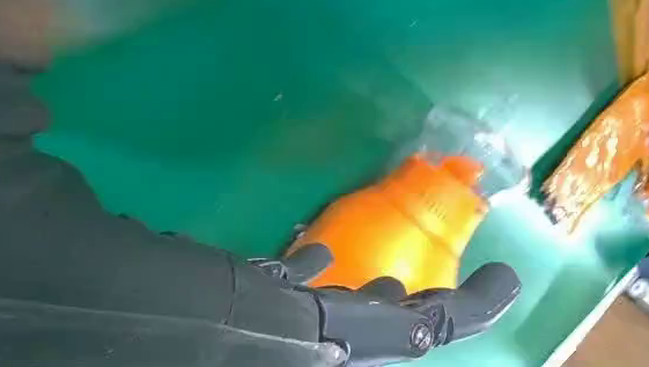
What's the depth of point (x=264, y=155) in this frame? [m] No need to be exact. approx. 0.22 meters
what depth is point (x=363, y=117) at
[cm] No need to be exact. approx. 24 centimeters
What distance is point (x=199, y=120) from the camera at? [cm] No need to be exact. approx. 20 centimeters
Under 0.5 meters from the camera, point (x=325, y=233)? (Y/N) Y
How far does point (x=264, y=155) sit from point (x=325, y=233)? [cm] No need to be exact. approx. 4 centimeters
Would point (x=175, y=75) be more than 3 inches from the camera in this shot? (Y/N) Y
